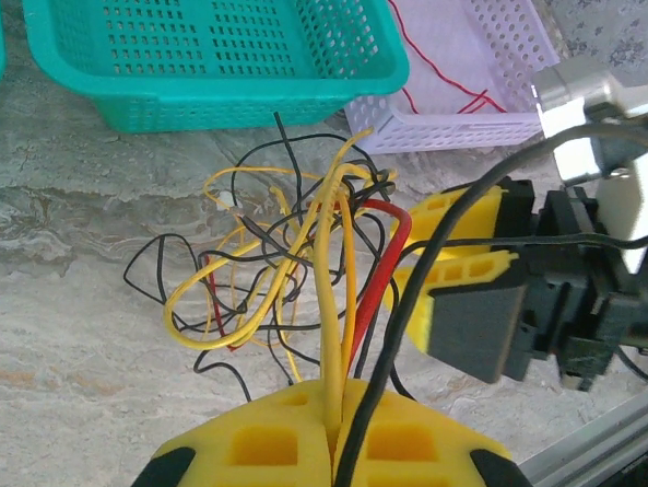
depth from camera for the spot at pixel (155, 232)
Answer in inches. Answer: roughly 13 in
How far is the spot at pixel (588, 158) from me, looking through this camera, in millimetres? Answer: roughly 157 mm
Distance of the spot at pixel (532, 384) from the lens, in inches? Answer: roughly 17 in
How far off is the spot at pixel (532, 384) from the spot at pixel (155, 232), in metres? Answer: roughly 0.38 m
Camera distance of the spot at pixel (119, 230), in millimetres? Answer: roughly 324 mm
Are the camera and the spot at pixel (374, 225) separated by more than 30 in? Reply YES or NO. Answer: NO
